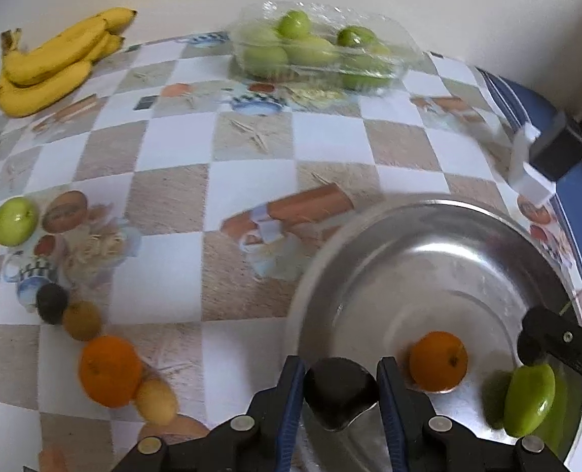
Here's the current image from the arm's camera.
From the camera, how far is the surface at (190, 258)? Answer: Roughly 20.2 cm
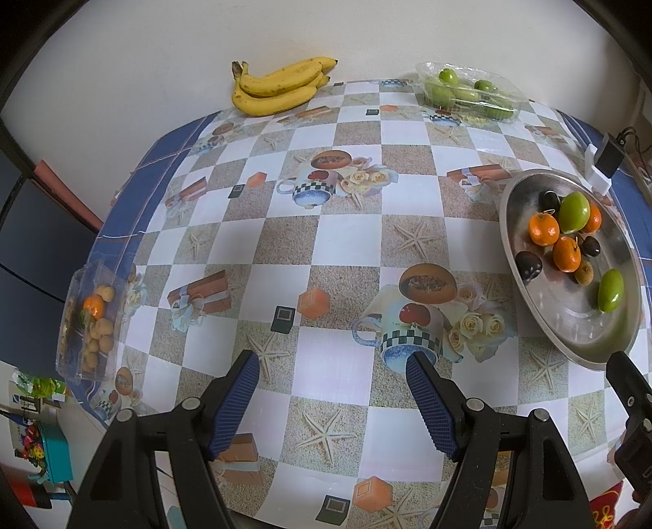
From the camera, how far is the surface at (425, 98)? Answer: Roughly 33.4 cm
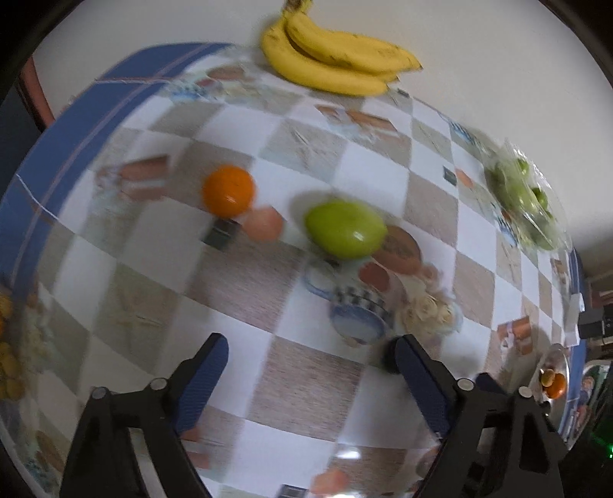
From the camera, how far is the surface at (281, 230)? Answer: Roughly 16.9 cm
